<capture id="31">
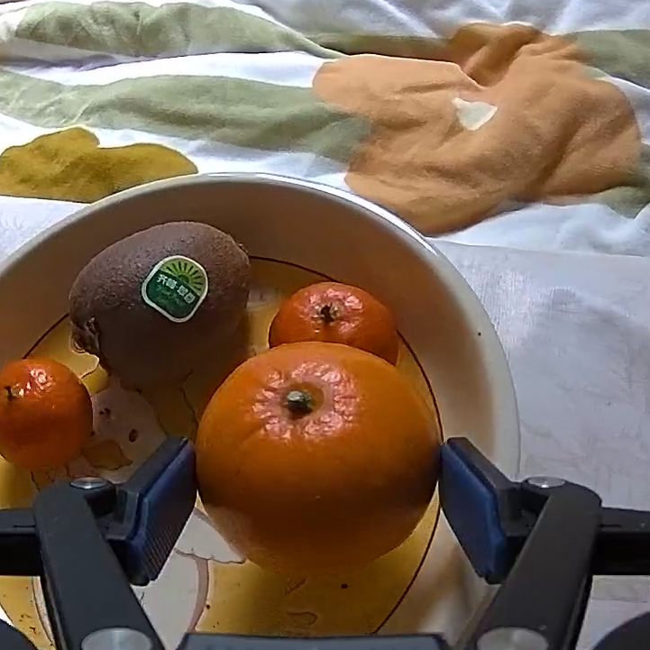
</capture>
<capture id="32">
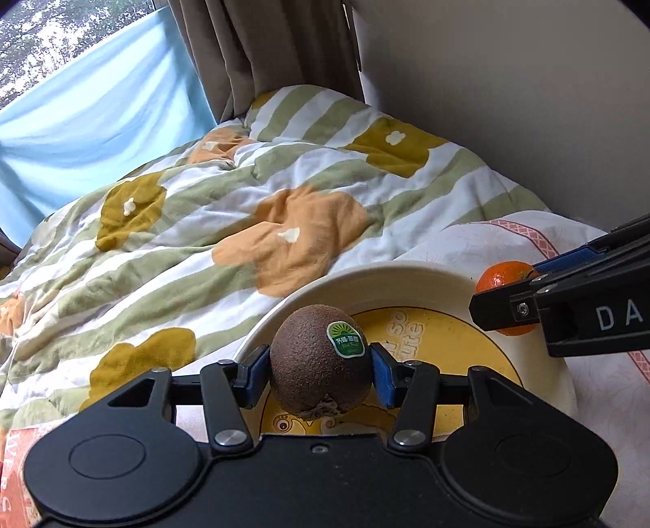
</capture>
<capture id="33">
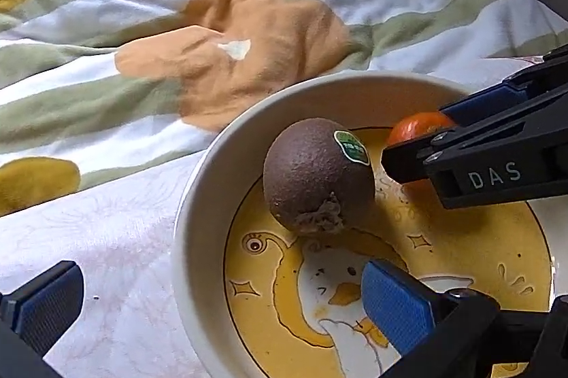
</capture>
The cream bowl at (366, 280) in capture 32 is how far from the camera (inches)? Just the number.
8
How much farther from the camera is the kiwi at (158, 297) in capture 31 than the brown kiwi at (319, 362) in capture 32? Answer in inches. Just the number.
3
